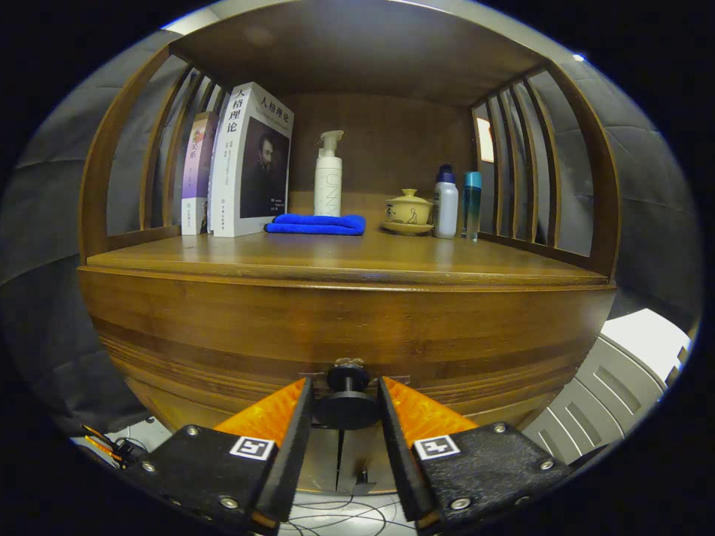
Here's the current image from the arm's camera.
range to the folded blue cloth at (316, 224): 334 mm
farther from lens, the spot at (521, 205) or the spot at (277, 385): the spot at (521, 205)
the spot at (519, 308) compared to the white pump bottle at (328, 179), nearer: the spot at (519, 308)
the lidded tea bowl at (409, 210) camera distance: 354 mm
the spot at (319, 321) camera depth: 140 mm
